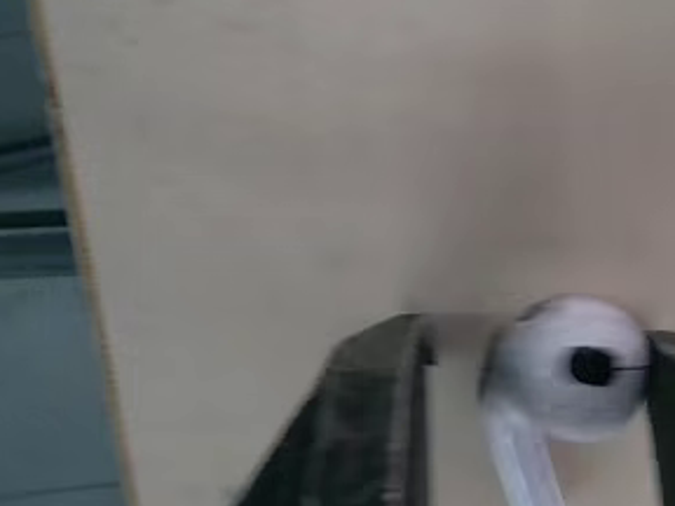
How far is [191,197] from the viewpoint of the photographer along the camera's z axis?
0.10 meters

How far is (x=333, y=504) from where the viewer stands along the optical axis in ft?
0.22

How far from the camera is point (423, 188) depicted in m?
0.10

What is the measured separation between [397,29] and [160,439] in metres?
0.06

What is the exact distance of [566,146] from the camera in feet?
0.30

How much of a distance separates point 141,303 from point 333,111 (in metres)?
0.03

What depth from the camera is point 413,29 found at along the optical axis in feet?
0.29

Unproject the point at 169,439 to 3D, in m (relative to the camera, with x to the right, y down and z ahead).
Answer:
(-0.019, 0.022, 0.111)

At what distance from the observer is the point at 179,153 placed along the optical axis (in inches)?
3.85

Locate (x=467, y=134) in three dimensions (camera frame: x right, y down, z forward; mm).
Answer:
(13, -12, 92)

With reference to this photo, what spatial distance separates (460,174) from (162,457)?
0.05 meters

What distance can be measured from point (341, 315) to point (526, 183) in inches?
0.99

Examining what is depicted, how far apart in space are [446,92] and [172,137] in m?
0.03

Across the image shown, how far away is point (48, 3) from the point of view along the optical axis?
0.09m

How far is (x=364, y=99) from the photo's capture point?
9.2cm

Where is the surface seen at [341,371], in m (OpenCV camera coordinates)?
(0.001, 0.011, 0.088)

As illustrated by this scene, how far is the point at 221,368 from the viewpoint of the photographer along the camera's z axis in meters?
0.11
